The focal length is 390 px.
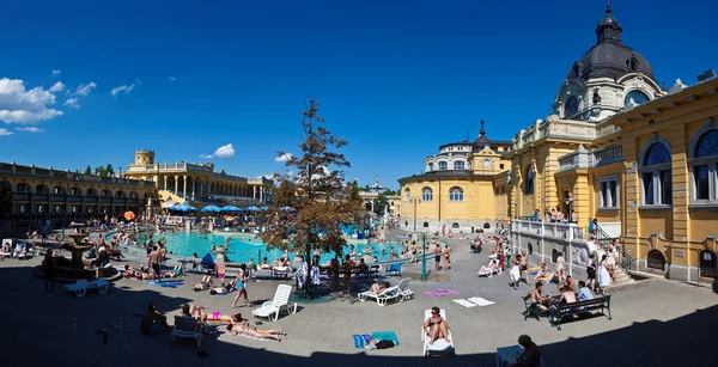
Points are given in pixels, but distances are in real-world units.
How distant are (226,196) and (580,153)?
2715 inches

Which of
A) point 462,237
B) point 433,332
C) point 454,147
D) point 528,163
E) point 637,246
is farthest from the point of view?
point 454,147

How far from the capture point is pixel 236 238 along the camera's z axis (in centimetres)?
4334

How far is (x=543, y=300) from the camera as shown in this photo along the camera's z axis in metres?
11.6

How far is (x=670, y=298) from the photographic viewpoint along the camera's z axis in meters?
12.8

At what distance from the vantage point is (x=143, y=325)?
9844mm

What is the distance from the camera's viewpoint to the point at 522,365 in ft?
23.1

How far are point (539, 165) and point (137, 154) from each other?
76.2m

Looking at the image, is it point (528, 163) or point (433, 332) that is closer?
point (433, 332)

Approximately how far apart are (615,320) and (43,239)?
37.2 meters

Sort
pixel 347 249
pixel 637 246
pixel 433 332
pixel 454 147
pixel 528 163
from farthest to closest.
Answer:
pixel 454 147, pixel 347 249, pixel 528 163, pixel 637 246, pixel 433 332

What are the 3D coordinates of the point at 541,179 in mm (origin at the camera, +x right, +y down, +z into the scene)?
(12604, -248, 27172)

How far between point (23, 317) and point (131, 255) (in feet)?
56.7

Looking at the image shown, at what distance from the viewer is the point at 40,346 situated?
822cm

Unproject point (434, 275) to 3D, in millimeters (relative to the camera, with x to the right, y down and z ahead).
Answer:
(3872, 4695, 20047)

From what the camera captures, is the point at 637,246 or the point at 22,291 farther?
the point at 637,246

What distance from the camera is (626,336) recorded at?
377 inches

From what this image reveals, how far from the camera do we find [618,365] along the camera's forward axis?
7.93 metres

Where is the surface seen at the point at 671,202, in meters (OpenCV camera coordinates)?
(12.53, 0.77, 15.75)

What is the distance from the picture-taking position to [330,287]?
1652cm

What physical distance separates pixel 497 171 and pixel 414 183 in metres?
11.8

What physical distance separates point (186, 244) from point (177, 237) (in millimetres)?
6161

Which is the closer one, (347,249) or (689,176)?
(689,176)
